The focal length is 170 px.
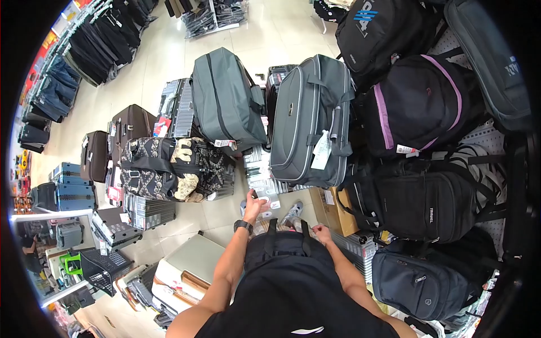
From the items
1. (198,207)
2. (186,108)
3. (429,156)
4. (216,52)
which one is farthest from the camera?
(198,207)

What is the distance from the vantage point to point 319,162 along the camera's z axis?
0.573 m

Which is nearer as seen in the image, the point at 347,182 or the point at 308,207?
the point at 347,182

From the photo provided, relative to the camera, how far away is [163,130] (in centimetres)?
79.8

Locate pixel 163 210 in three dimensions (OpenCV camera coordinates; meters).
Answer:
(-0.832, 0.286, 1.090)

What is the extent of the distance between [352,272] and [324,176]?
34.8 cm

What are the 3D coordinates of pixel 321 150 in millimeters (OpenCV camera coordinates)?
(157, -74, 560)

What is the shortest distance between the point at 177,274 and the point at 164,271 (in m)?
0.075

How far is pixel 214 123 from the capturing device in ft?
1.895

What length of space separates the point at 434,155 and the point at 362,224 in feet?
1.952

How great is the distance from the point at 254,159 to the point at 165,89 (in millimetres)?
737

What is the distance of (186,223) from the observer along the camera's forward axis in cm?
136.5

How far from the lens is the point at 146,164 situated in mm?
493

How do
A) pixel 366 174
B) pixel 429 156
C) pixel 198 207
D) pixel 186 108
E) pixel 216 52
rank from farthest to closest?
pixel 198 207
pixel 186 108
pixel 366 174
pixel 216 52
pixel 429 156

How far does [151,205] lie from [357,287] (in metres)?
1.190

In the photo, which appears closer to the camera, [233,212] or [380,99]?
[380,99]

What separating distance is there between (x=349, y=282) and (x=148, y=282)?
1.373 meters

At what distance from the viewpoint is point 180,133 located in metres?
0.828

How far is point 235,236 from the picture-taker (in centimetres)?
54.0

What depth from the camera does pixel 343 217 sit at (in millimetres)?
972

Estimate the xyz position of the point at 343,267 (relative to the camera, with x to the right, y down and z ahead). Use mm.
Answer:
(224, 308, 470)

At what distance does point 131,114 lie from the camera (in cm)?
78.2
